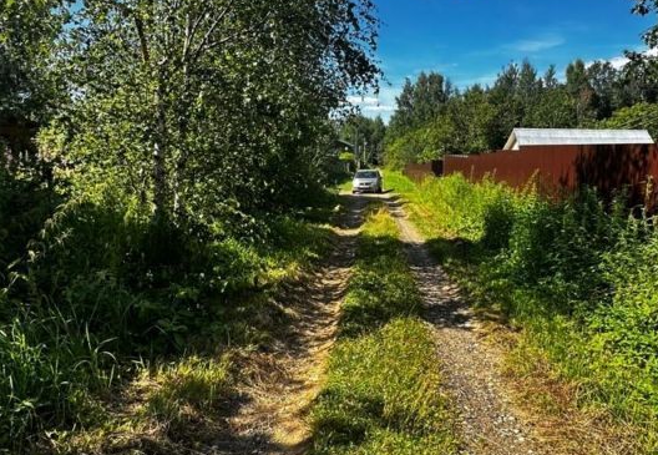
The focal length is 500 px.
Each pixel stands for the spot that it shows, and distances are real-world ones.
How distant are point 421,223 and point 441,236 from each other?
2842mm

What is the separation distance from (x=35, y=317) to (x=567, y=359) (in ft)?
14.4

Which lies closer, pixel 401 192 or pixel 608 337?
pixel 608 337

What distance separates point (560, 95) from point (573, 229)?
7618cm

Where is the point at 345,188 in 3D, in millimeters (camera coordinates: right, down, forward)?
(1365, -2984, 35394)

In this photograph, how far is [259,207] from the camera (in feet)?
37.4

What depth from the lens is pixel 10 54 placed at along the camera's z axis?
20.6 ft

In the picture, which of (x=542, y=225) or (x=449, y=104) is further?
(x=449, y=104)

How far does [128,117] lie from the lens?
664 centimetres

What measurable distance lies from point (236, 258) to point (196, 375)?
3.11 m

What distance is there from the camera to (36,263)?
4552 millimetres

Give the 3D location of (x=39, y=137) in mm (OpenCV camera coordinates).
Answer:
(-3834, -1258, 6877)

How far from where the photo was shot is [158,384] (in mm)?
4138

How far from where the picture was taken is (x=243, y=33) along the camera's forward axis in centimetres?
661

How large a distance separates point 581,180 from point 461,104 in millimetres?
46408

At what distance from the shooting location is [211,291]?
6.10m

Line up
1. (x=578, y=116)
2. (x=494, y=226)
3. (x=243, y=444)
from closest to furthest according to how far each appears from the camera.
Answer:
1. (x=243, y=444)
2. (x=494, y=226)
3. (x=578, y=116)

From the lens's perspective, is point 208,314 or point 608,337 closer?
point 608,337

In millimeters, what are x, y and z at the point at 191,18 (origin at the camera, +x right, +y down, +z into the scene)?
(-1814, -2828, 6485)

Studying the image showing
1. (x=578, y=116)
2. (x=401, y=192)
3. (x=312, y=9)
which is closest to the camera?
(x=312, y=9)

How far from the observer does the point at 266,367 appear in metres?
4.91

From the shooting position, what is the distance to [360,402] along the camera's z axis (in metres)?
4.05

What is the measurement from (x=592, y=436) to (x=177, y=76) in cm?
595
